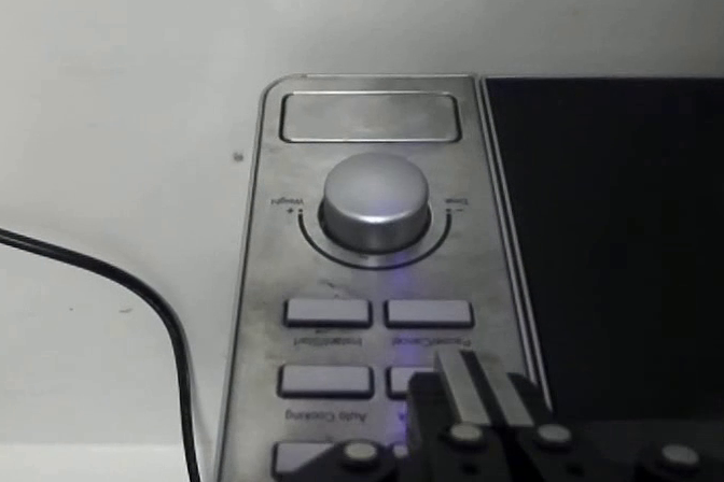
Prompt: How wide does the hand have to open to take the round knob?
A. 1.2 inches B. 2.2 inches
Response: A

